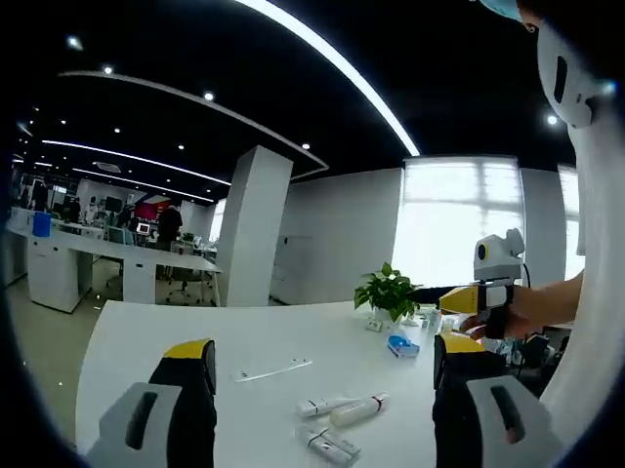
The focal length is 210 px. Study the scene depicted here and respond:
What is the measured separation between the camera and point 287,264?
377.0 cm

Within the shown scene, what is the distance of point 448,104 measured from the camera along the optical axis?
1516mm

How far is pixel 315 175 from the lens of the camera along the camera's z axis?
12.219 ft

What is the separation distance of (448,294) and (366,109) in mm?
2530

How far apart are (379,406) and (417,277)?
2212 mm

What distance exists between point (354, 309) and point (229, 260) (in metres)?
1.924

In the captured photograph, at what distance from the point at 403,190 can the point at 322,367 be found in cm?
261.2

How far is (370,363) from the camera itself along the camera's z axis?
662 mm

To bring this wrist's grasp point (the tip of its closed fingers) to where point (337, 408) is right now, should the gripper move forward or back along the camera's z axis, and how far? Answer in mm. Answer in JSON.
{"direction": "forward", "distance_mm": 255}

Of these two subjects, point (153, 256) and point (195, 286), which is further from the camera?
point (195, 286)

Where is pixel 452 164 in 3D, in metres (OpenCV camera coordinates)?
(1.749, -1.119, 2.192)

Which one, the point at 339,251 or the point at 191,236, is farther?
the point at 191,236

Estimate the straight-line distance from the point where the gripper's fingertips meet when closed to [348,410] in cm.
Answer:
39.4

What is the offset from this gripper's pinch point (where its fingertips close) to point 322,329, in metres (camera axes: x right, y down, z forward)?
(0.007, 0.360, 0.862)

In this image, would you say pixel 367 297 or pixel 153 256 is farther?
pixel 153 256

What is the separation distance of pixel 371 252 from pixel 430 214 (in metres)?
0.953

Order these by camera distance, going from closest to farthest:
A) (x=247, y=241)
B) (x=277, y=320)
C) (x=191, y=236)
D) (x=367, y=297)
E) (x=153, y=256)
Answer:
(x=277, y=320), (x=367, y=297), (x=153, y=256), (x=247, y=241), (x=191, y=236)

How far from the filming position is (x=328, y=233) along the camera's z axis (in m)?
3.299

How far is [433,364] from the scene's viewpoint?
65.0 cm

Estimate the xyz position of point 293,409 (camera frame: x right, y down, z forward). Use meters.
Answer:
(-0.066, 0.377, 0.371)

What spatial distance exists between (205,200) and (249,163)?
3.678 meters

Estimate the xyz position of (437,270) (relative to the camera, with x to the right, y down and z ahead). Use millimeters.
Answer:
(1385, 272, 2177)

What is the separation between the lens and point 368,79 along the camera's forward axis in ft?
4.101

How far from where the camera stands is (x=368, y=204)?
9.612ft

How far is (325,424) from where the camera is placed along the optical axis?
0.328m

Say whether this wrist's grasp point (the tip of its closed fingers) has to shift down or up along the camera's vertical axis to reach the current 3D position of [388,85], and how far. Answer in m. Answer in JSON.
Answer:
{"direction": "up", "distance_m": 1.688}

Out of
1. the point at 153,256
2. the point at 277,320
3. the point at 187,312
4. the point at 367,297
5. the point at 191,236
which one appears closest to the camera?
the point at 187,312
